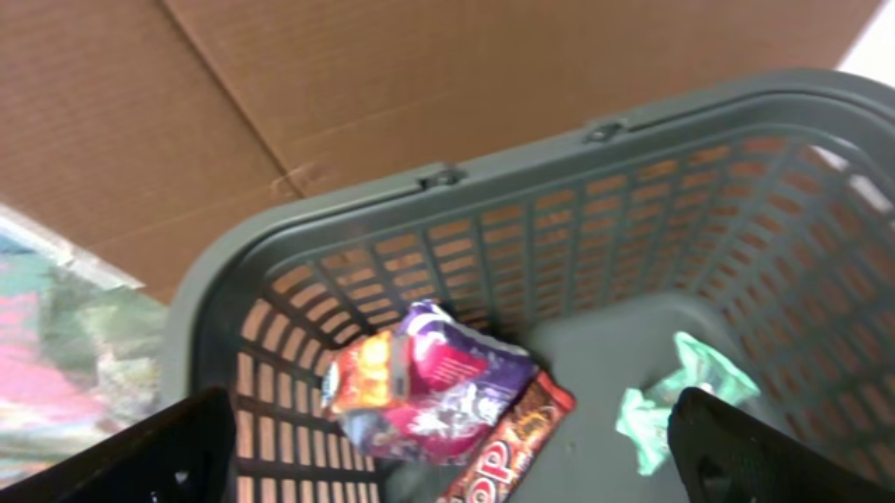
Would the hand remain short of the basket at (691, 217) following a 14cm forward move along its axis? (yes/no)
Yes.
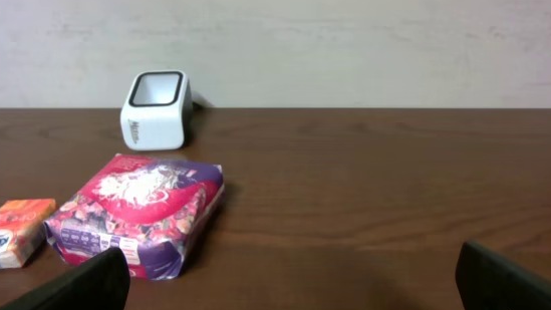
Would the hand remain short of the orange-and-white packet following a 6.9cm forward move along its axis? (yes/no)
Yes.
